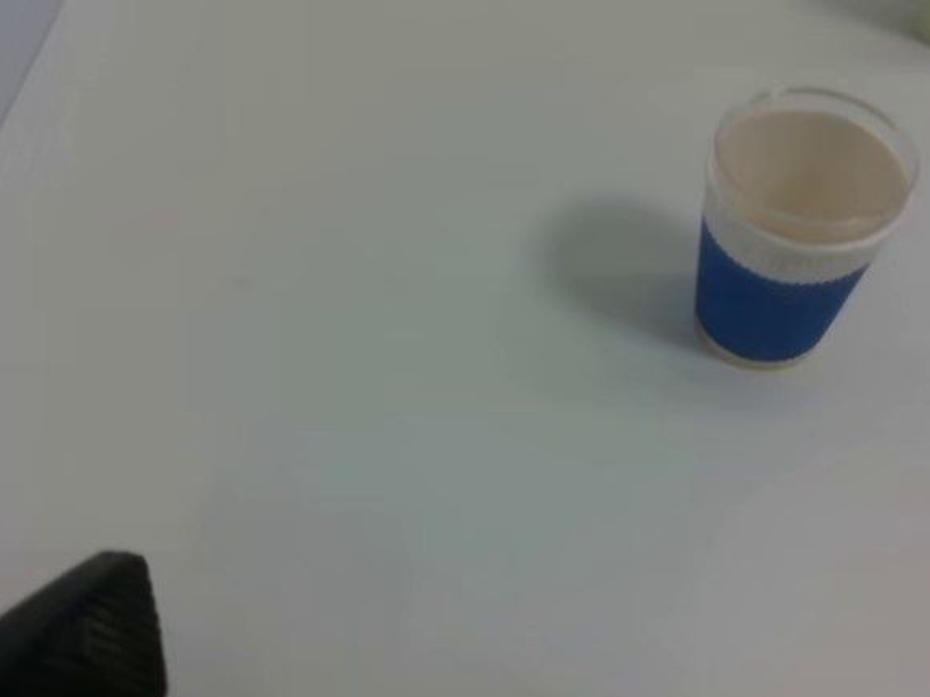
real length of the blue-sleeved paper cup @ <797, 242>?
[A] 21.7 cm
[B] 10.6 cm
[B]
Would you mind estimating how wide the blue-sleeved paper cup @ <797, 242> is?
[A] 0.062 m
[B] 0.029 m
[A]
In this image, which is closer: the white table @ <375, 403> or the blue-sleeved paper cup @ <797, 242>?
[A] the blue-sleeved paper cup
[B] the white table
[A]
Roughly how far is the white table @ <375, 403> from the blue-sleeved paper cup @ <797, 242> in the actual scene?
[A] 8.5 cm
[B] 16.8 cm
[B]
